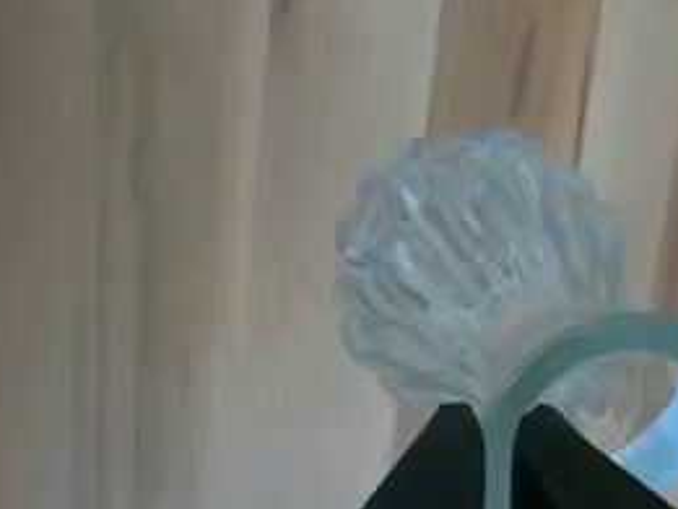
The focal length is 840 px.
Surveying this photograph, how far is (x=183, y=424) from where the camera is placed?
0.775ft

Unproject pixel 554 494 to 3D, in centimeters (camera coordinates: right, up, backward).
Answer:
(2.0, -2.3, -7.6)

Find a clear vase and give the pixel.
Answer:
(466,299)

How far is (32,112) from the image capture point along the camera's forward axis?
224 mm

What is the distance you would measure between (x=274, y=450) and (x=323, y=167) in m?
0.080

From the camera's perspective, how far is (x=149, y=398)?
0.235 metres

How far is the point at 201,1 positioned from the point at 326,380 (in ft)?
0.345

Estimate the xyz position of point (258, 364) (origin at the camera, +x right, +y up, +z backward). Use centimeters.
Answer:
(-2.2, -3.1, -23.5)

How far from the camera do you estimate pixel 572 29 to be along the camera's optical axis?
0.226 meters

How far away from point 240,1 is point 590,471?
17.3cm

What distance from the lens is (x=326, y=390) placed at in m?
0.237

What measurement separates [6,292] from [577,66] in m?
0.164

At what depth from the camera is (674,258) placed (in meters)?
0.235

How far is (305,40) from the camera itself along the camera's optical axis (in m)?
0.224

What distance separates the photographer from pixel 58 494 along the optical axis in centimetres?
23.8
